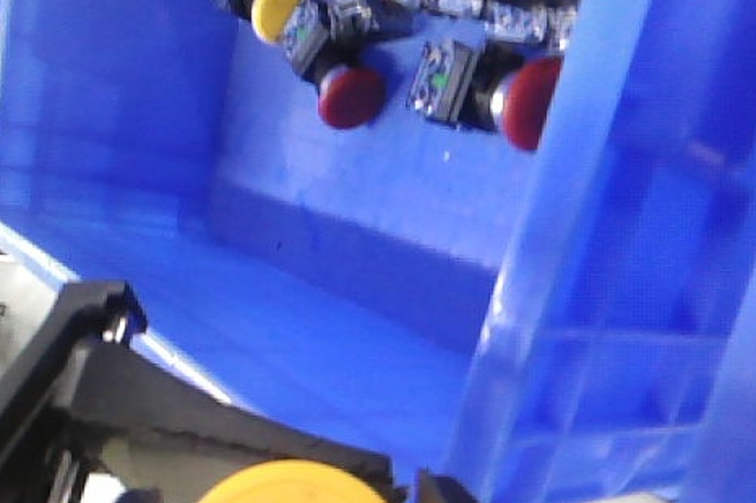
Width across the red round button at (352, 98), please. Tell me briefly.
Approximately 3.6 cm.

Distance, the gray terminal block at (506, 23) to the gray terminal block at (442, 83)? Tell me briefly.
approx 4.4 cm

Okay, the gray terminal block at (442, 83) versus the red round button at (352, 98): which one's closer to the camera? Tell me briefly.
The gray terminal block is the nearer one.

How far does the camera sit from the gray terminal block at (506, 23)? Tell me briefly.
About 34.2 cm.

